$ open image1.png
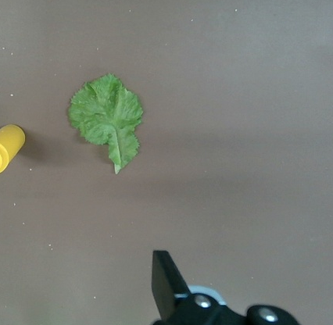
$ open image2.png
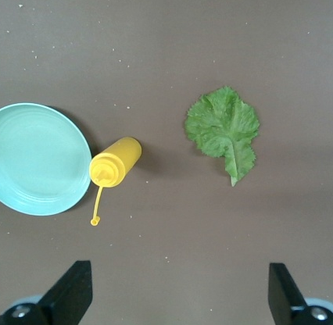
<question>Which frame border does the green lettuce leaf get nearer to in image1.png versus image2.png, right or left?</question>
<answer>left</answer>
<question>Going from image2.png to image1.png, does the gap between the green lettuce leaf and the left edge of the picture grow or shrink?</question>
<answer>shrink</answer>
